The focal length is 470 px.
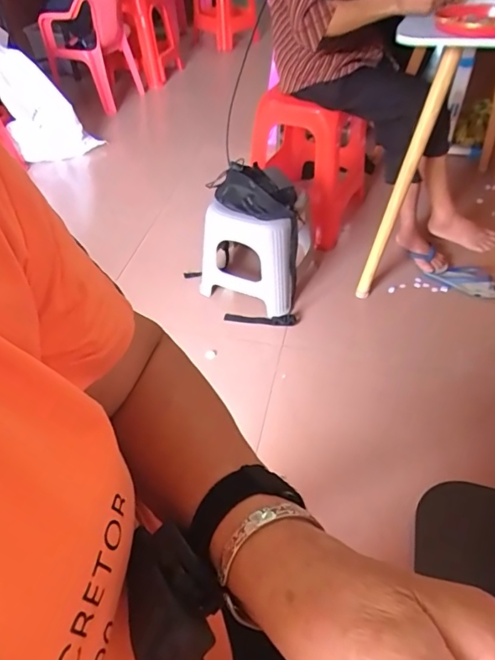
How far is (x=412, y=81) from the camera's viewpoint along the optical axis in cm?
128.0

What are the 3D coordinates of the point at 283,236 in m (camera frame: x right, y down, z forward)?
(0.098, -0.255, 1.280)

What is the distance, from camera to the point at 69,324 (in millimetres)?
228

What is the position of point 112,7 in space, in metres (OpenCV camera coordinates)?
(-0.684, -1.629, 2.293)

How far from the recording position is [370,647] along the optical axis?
150 millimetres

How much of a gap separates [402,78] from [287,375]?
0.889m

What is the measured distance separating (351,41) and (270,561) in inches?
56.44

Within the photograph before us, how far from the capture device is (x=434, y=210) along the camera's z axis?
4.982 feet

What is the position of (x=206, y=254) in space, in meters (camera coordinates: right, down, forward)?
(-0.129, -0.236, 1.445)

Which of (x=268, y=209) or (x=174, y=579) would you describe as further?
(x=268, y=209)

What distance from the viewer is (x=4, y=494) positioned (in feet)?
0.560

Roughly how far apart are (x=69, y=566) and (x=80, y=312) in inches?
4.47

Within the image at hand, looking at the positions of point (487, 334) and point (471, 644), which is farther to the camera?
point (487, 334)

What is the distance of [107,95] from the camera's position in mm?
2566

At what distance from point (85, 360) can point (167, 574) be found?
110mm

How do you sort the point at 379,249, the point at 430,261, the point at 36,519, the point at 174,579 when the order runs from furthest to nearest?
1. the point at 430,261
2. the point at 379,249
3. the point at 174,579
4. the point at 36,519

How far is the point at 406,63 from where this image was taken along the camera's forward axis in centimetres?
136.5

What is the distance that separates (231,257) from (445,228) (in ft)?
2.335

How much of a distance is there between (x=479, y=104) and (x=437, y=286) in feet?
3.340

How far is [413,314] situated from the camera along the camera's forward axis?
1529 millimetres

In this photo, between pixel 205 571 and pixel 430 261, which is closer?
pixel 205 571

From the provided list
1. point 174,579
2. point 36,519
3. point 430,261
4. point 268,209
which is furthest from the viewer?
point 430,261

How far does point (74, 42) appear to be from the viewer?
7.876 ft
